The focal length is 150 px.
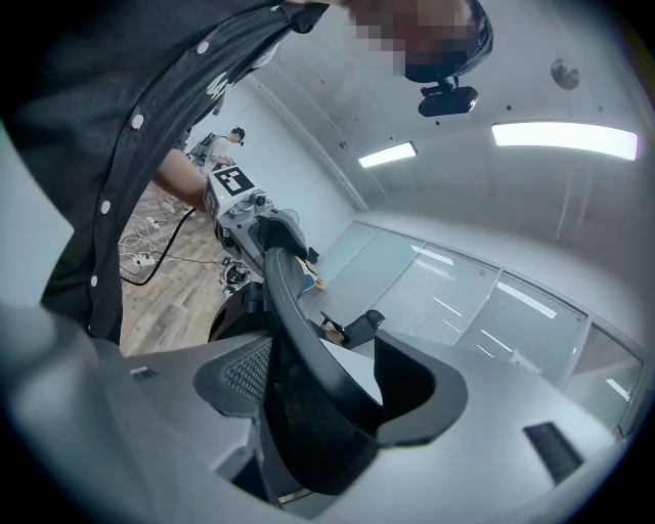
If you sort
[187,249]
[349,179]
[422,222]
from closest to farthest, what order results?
[187,249] < [422,222] < [349,179]

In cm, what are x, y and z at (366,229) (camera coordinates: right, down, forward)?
(83.1, -62.2, 328.9)

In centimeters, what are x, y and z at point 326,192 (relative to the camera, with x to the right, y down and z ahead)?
(-4.7, -161.5, 364.6)

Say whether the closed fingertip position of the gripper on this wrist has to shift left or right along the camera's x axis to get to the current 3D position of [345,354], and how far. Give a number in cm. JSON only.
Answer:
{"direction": "right", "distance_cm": 12.6}

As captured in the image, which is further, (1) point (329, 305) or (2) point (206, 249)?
(1) point (329, 305)

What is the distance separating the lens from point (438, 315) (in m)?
1.399

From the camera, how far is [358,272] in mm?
2640

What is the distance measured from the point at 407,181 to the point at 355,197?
4.088 ft

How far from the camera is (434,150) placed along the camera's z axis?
1.946 meters

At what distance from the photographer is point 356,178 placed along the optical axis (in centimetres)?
368.7

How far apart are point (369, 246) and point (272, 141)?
3130 mm

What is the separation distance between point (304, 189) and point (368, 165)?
165.3 centimetres

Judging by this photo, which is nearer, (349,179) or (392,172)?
(392,172)

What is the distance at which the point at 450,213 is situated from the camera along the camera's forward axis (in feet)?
6.587

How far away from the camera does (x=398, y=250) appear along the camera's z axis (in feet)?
7.713

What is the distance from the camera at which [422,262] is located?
1.930m

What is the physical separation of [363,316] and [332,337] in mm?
492

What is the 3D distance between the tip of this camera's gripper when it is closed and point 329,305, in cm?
259.7

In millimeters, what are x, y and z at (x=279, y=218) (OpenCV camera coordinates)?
(-87, -71, 264)

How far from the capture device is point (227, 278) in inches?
69.57

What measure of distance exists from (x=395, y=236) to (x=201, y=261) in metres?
2.995

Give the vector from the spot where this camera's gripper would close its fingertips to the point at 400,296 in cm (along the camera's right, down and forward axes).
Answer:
(93.2, 43.9, 174.9)

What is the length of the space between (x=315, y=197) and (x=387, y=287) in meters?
2.667

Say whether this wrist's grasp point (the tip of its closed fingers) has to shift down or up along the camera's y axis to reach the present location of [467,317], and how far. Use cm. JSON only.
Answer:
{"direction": "down", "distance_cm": 54.2}

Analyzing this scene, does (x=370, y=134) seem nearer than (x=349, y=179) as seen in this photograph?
Yes

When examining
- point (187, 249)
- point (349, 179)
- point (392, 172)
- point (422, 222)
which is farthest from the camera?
point (349, 179)

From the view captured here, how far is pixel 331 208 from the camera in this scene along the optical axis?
3767 millimetres
